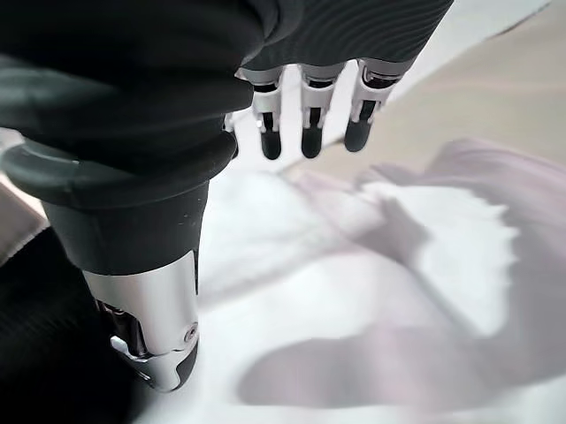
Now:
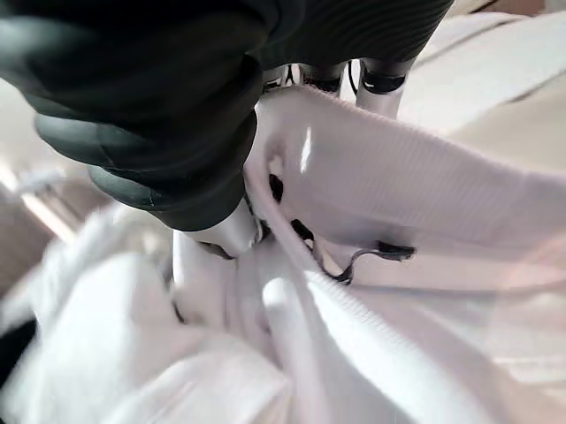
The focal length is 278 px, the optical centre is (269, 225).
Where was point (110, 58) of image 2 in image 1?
on the gripper
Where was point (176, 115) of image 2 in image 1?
on the gripper
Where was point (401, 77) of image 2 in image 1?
on the gripper
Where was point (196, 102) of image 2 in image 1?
on the gripper
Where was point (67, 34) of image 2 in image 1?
out of view
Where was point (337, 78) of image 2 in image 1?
on the gripper
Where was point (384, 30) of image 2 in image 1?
on the gripper
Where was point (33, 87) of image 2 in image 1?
on the gripper
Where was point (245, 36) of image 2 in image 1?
on the gripper
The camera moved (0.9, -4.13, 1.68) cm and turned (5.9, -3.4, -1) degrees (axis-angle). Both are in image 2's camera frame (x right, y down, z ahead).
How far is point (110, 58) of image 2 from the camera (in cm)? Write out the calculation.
Match in image 1: it moves with the camera, so can't triangulate
Depth by eye ≈ 4.4 cm
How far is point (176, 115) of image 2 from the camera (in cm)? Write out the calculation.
Match in image 1: it moves with the camera, so can't triangulate
Depth by eye ≈ 5.8 cm
